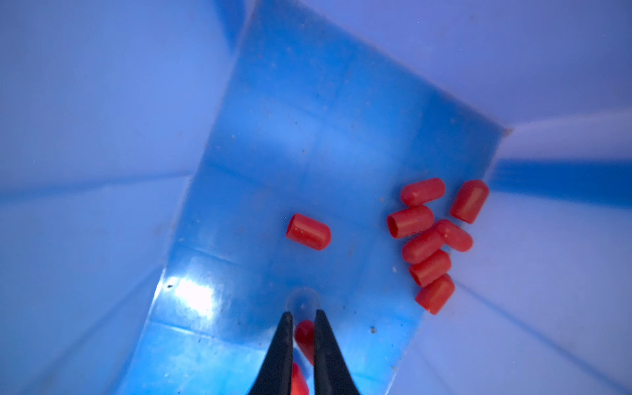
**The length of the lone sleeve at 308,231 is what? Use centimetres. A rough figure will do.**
Around 2 cm

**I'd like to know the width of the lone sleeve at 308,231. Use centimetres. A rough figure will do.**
Around 1 cm

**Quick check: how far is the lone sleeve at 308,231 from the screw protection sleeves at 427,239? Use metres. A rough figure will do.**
Around 0.06 m

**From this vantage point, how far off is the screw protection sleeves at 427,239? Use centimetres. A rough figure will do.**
Around 10 cm

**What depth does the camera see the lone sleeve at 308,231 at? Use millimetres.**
Around 95 mm

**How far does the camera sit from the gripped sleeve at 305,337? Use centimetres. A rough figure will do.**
Around 10 cm

